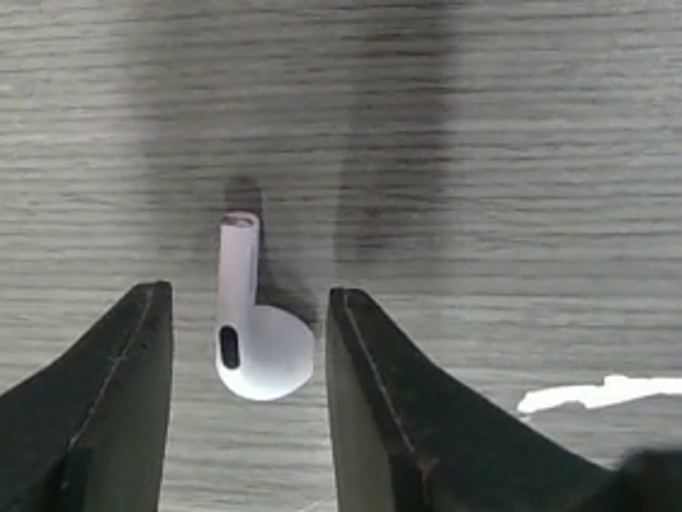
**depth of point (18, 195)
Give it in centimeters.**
15.3

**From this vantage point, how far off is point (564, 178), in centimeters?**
14.2

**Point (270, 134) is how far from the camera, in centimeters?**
14.2

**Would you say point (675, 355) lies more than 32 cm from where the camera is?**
no

